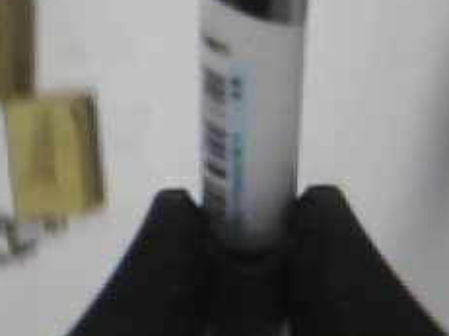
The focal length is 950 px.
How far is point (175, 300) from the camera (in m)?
0.090
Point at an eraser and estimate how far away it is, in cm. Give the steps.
Location: (51, 129)
Edge pixels: (49, 97), (61, 216)
Size in pixels = √((61 - 49)² + (216 - 97)²) = 120 px
True size ≈ 3.3 cm
Depth = focal length × true size / size in pixels = 950 × 3.3 / 120 = 26.1 cm
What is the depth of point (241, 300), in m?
0.111
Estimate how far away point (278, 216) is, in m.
0.110
